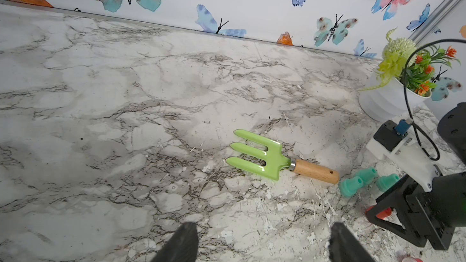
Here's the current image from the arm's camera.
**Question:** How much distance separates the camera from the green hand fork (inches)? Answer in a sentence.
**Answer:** The camera sees the green hand fork at a depth of 14.2 inches.

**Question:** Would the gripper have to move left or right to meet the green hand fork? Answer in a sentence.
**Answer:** The green hand fork lies to the gripper's right.

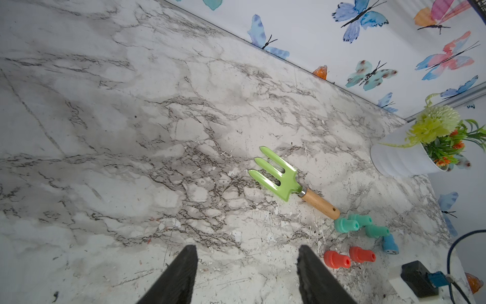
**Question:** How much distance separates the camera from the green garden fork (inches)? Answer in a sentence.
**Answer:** The camera sees the green garden fork at a depth of 12.6 inches.

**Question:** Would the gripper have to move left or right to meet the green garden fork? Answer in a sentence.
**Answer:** The green garden fork lies to the gripper's right.

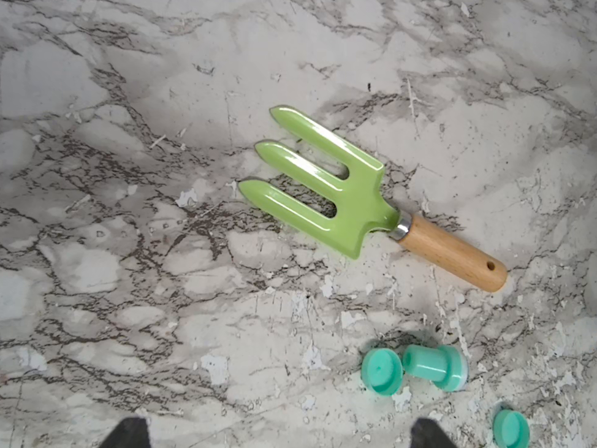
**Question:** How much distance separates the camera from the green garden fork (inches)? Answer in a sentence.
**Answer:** The camera sees the green garden fork at a depth of 10.8 inches.

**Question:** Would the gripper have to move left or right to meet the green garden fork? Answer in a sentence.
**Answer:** The green garden fork lies to the gripper's right.

